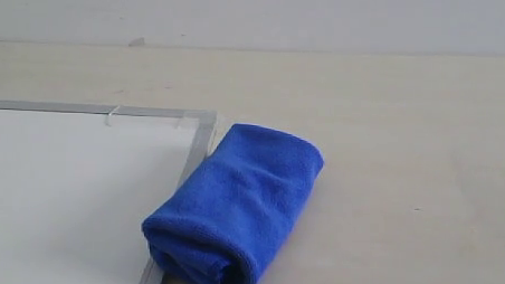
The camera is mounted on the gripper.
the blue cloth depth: 32.1 centimeters.
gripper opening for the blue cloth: 7.7 centimeters.
